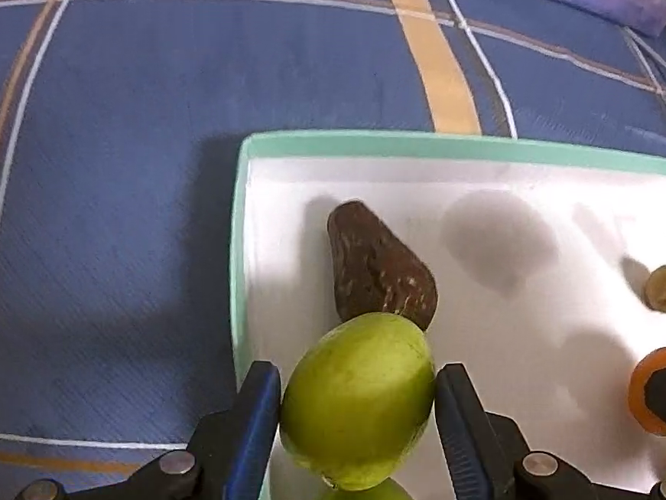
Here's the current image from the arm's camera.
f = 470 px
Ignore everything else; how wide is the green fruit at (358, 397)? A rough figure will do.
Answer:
around 4 cm
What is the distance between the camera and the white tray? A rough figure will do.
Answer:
around 21 cm
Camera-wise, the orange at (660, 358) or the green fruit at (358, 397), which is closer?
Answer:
the green fruit
